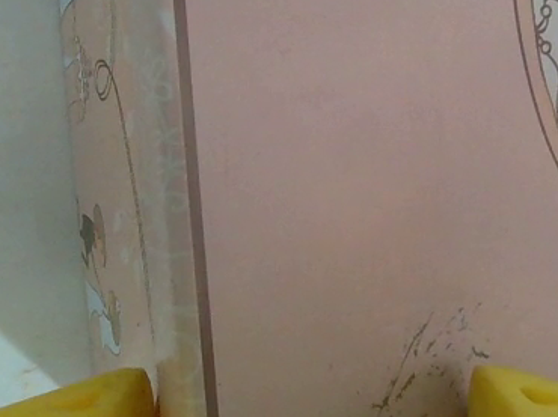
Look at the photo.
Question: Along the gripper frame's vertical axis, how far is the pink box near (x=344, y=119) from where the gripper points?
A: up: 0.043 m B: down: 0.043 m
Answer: A

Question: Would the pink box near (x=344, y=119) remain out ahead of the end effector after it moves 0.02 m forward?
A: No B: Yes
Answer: A

